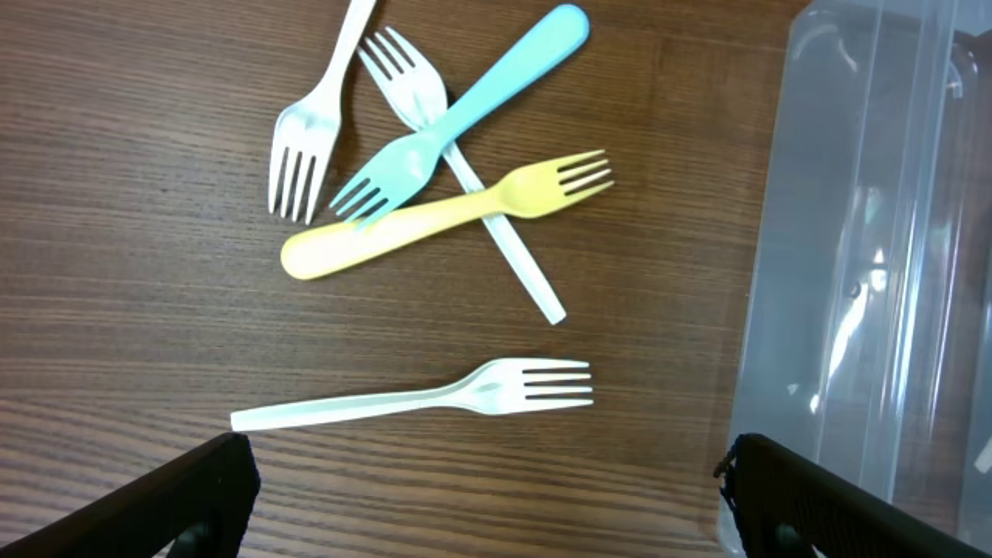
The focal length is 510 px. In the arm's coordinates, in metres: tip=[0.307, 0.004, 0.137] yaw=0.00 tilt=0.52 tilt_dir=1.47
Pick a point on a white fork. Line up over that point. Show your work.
White fork: at (493, 392)
Spot straight below the gripper: (476, 369)
Error right in the picture ≈ 0.008 m
Error up in the picture ≈ -0.010 m
Picture right, in the arm's axes = (cos(yaw), sin(yaw)) = (cos(0.00), sin(0.00)) = (1.000, 0.000)
Picture up, in the arm's axes = (-sin(yaw), cos(yaw)) = (0.000, 1.000)
Move = error right * picture right + error up * picture up = 0.008 * (1.000, 0.000) + (-0.010) * (0.000, 1.000) = (0.008, -0.010) m
Goal = tip + move = (0.307, 0.004) + (0.008, -0.010) = (0.315, -0.006) m
Length of the move = sqrt(0.008^2 + (-0.010)^2) = 0.013 m
Lined up to begin with (within 0.02 m)? 0.013 < 0.02, so yes
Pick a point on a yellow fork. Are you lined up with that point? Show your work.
Yellow fork: at (329, 248)
Spot straight below the gripper: (476, 369)
Error right in the picture ≈ -0.069 m
Error up in the picture ≈ 0.057 m
Picture right, in the arm's axes = (cos(yaw), sin(yaw)) = (cos(0.00), sin(0.00)) = (1.000, 0.000)
Picture up, in the arm's axes = (-sin(yaw), cos(yaw)) = (0.000, 1.000)
Move = error right * picture right + error up * picture up = -0.069 * (1.000, 0.000) + 0.057 * (0.000, 1.000) = (-0.069, 0.057) m
Goal = tip + move = (0.307, 0.004) + (-0.069, 0.057) = (0.238, 0.061) m
Length of the move = sqrt((-0.069)^2 + 0.057^2) = 0.089 m
Lined up (within 0.02 m)? 0.089 >= 0.02, so no
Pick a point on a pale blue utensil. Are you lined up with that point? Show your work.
Pale blue utensil: at (394, 177)
Spot straight below the gripper: (476, 369)
Error right in the picture ≈ -0.039 m
Error up in the picture ≈ 0.089 m
Picture right, in the arm's axes = (cos(yaw), sin(yaw)) = (cos(0.00), sin(0.00)) = (1.000, 0.000)
Picture up, in the arm's axes = (-sin(yaw), cos(yaw)) = (0.000, 1.000)
Move = error right * picture right + error up * picture up = -0.039 * (1.000, 0.000) + 0.089 * (0.000, 1.000) = (-0.039, 0.089) m
Goal = tip + move = (0.307, 0.004) + (-0.039, 0.089) = (0.268, 0.093) m
Length of the move = sqrt((-0.039)^2 + 0.089^2) = 0.097 m
Lined up (within 0.02 m)? 0.097 >= 0.02, so no
